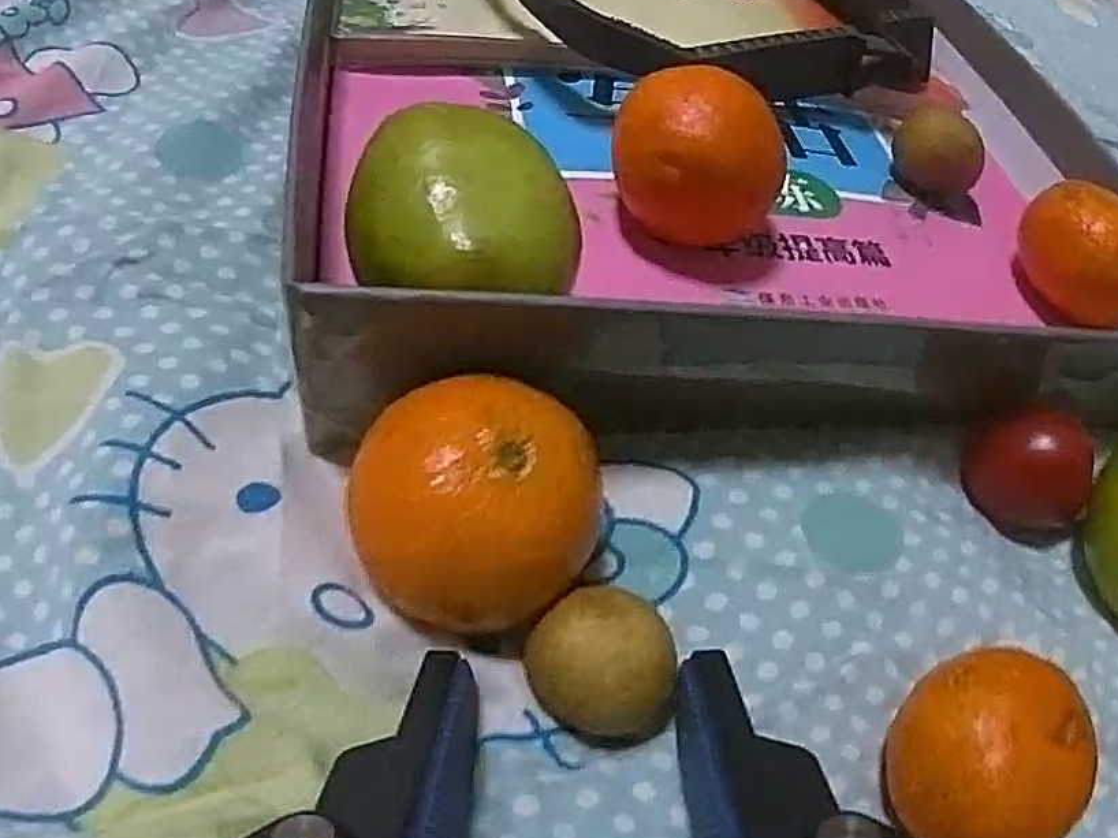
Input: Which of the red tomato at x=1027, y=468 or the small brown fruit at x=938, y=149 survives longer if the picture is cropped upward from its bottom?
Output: the small brown fruit
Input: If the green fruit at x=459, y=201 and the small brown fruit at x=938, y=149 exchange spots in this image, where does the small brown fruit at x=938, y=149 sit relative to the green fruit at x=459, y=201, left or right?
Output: left
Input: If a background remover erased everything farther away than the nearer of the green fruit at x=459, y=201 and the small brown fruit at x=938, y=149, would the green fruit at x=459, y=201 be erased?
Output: no
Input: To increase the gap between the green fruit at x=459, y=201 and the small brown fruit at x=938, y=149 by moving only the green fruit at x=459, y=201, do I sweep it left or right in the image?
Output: left
